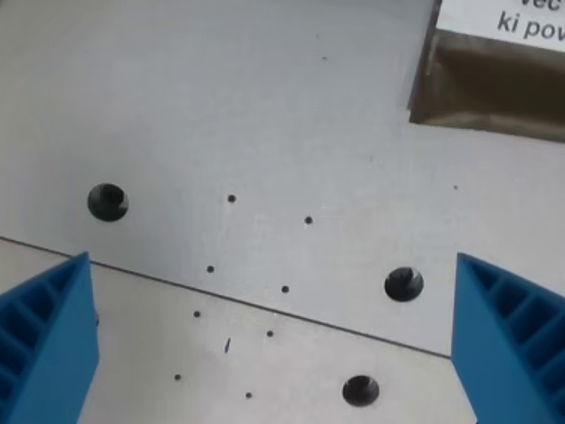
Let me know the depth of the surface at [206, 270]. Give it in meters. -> Approximately 0.417 m.
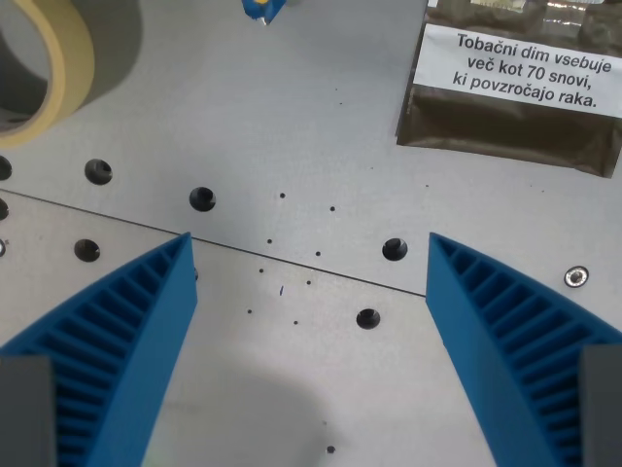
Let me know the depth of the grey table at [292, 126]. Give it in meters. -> Approximately 0.383 m.
